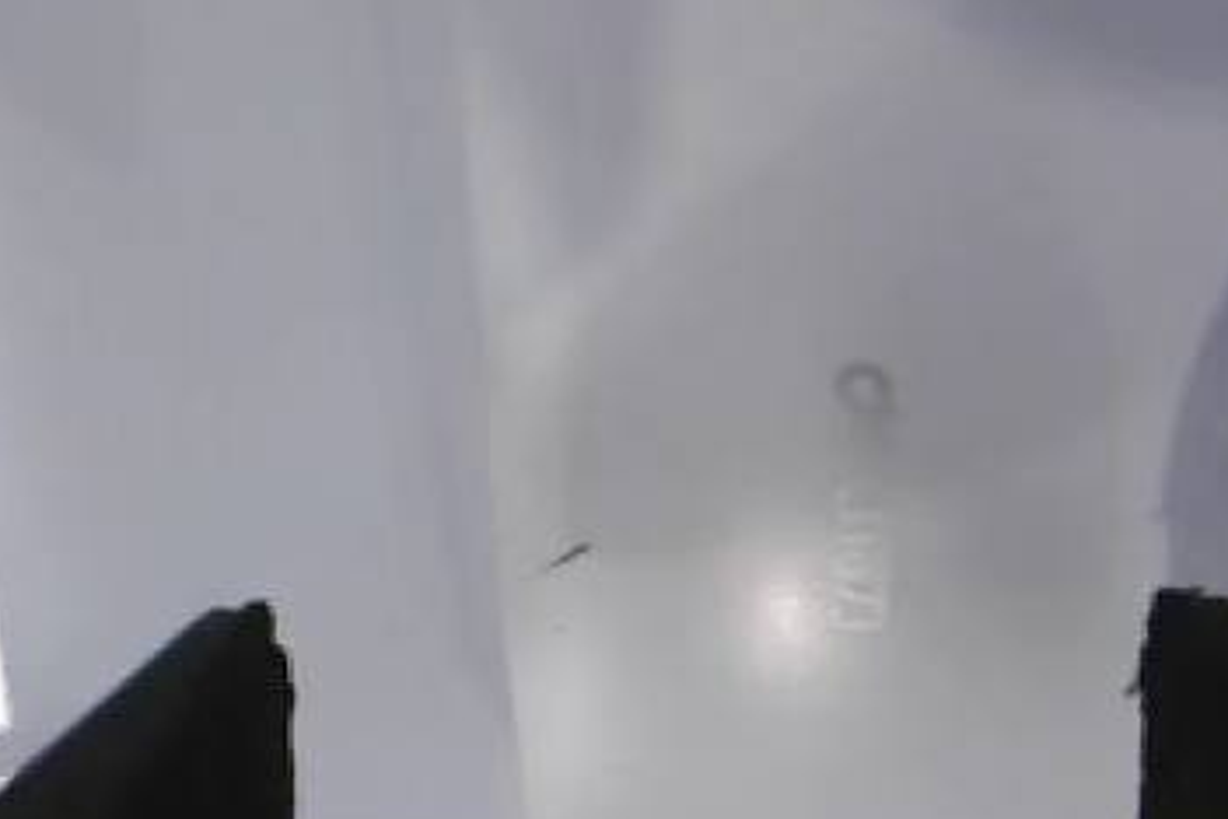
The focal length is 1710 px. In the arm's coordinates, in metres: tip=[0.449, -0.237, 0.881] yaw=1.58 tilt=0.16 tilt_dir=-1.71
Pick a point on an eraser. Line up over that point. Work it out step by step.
Eraser: pixel (872, 348)
Where the gripper would land: (741, 554)
Error right in the picture ≈ 0.010 m
Error up in the picture ≈ 0.018 m
Picture right, in the arm's axes = (cos(yaw), sin(yaw)) = (cos(1.58), sin(1.58)) = (-0.009, 1.000)
Picture up, in the arm's axes = (-sin(yaw), cos(yaw)) = (-1.000, -0.009)
Move = error right · picture right + error up · picture up = 0.010 · (-0.009, 1.000) + 0.018 · (-1.000, -0.009) = (-0.018, 0.010) m
New position = tip + move = (0.449, -0.237) + (-0.018, 0.010) = (0.431, -0.227) m
Length of the move = √((-0.018)² + 0.010²) = 0.021 m
Lined up already (within 0.02 m)? 0.021 ≥ 0.02, so no
